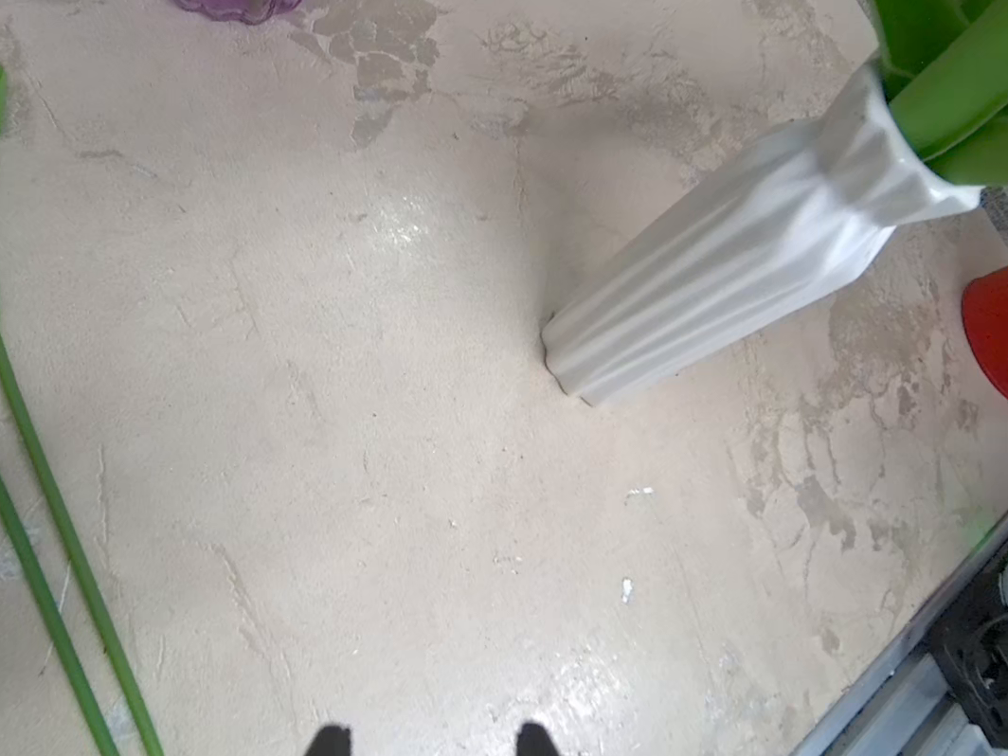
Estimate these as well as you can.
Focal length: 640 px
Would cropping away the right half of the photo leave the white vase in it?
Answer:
No.
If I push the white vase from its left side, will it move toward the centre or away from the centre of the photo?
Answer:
Away from the centre.
